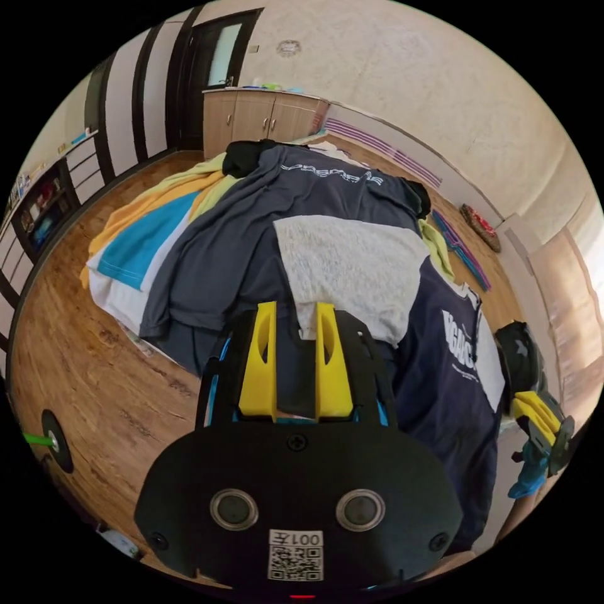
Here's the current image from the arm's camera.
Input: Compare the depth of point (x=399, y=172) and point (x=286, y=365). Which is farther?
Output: Point (x=399, y=172)
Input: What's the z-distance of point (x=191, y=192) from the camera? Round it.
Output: ~0.26 m
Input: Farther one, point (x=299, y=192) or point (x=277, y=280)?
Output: Point (x=299, y=192)
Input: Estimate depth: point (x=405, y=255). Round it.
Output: ~0.29 m
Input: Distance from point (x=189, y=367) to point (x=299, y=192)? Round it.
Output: ~0.37 m
